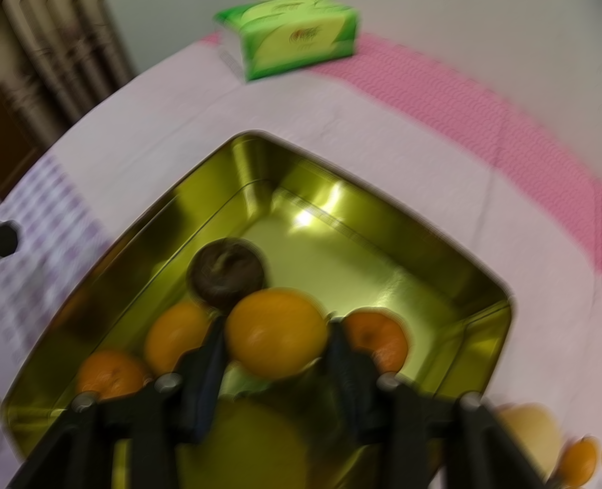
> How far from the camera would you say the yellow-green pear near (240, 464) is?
7.2cm
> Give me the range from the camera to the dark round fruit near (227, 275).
13.4cm
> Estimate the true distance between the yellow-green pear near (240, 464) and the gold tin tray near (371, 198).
12.3cm
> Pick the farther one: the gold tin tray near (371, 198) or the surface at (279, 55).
the surface at (279, 55)
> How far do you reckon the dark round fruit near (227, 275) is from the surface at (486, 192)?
19.8cm
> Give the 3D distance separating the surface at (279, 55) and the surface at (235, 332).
25.6cm
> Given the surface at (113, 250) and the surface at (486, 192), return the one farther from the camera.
the surface at (486, 192)
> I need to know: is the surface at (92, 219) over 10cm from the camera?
yep
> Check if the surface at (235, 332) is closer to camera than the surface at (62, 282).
yep
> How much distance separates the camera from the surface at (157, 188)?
18.9cm
